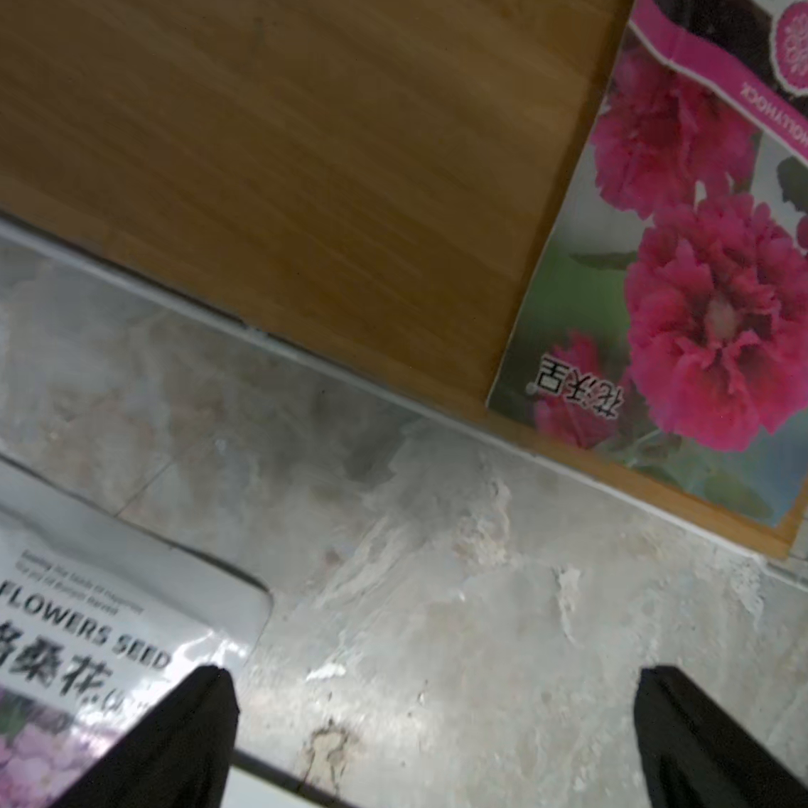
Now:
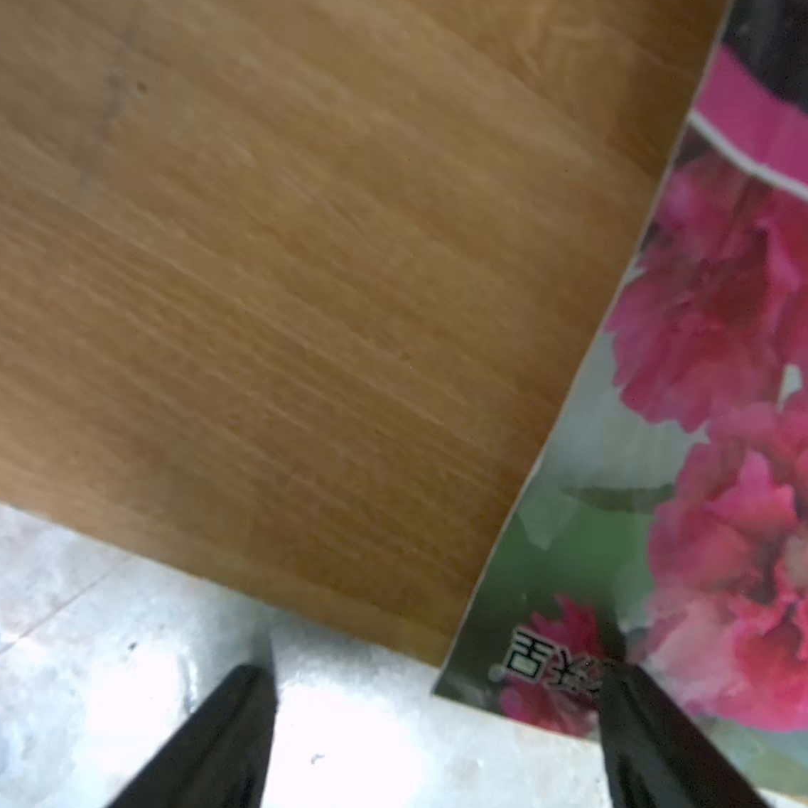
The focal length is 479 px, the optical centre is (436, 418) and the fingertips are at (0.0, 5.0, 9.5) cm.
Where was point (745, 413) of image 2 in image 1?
[675, 211]
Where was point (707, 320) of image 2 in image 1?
[647, 148]
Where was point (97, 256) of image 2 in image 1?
[249, 131]
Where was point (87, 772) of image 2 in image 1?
[299, 486]
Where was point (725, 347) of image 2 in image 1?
[660, 165]
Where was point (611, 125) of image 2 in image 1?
[567, 51]
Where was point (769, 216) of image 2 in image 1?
[677, 88]
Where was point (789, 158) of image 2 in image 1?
[685, 56]
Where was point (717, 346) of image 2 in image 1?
[655, 164]
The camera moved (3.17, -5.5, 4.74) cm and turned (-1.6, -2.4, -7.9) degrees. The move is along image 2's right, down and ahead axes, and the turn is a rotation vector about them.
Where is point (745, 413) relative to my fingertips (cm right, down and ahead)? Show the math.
Match in image 1: (675, 211)
Lens distortion: small, but non-square pixels can throw off triangulation
Depth by eye ≈ 8.9 cm
Right of the camera = (x - centre x) × depth / focal length = (745 - 436) × 8.9 / 479 = 5.7 cm
Down from the camera = (y - centre y) × depth / focal length = (413 - 418) × 8.9 / 479 = -0.1 cm
From the fingertips = (right, down, depth) - fingertips = (5.7, -0.1, 8.9) - (0.0, 5.0, 9.5) = (5.7, -5.1, -0.6) cm
Between the fingers? no
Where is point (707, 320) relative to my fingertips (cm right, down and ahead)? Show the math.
Match in image 1: (647, 148)
Lens distortion: small, but non-square pixels can throw off triangulation
Depth by eye ≈ 8.5 cm
Right of the camera = (x - centre x) × depth / focal length = (707 - 436) × 8.5 / 479 = 4.8 cm
Down from the camera = (y - centre y) × depth / focal length = (320 - 418) × 8.5 / 479 = -1.7 cm
From the fingertips = (right, down, depth) - fingertips = (4.8, -1.7, 8.5) - (0.0, 5.0, 9.5) = (4.8, -6.7, -1.0) cm
Between the fingers? no
